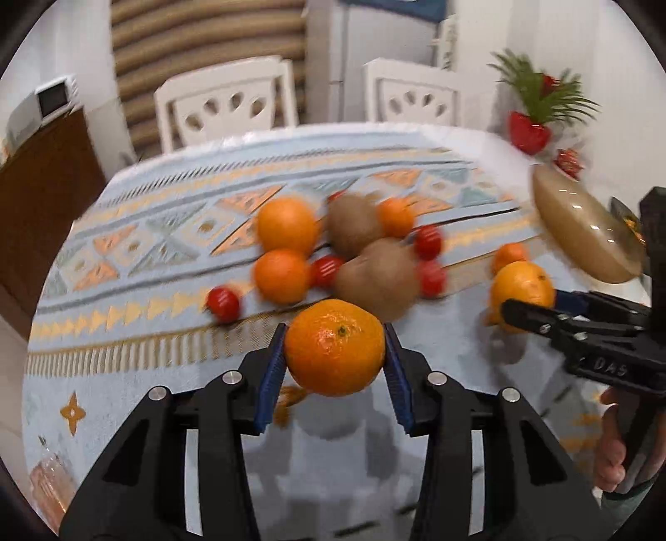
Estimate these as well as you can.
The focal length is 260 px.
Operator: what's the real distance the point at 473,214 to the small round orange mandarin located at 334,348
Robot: 28.7 cm.
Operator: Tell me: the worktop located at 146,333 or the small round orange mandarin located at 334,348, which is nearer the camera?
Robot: The small round orange mandarin.
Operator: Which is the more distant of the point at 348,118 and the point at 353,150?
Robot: The point at 348,118.
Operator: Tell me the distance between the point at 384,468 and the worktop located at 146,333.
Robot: 20.7 cm.
